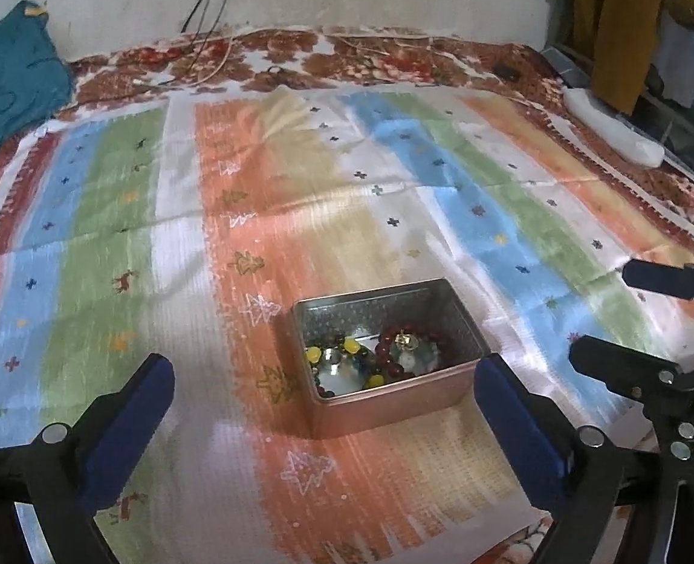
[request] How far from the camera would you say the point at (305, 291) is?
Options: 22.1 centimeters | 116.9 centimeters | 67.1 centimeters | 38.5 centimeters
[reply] 38.5 centimeters
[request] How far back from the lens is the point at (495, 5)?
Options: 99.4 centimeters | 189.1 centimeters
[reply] 99.4 centimeters
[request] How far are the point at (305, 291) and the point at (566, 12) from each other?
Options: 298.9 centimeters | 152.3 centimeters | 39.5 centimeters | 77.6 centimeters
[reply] 152.3 centimeters
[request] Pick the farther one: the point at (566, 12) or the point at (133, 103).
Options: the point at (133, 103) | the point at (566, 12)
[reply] the point at (566, 12)
